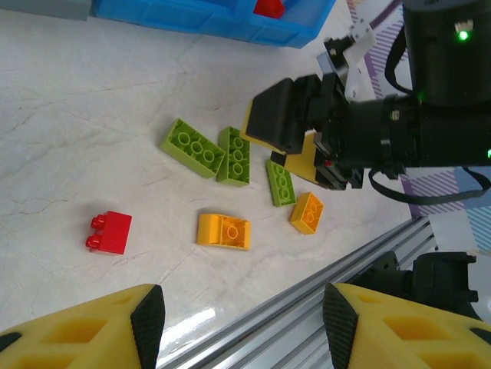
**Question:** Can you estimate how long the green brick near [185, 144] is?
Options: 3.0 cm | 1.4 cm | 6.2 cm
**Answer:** 6.2 cm

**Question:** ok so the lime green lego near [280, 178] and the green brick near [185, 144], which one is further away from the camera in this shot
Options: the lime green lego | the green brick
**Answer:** the lime green lego

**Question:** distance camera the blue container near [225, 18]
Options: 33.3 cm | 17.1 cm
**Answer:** 33.3 cm

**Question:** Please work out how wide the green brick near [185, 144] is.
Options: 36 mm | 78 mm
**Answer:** 36 mm

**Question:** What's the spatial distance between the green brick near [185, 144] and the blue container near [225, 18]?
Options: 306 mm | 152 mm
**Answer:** 152 mm

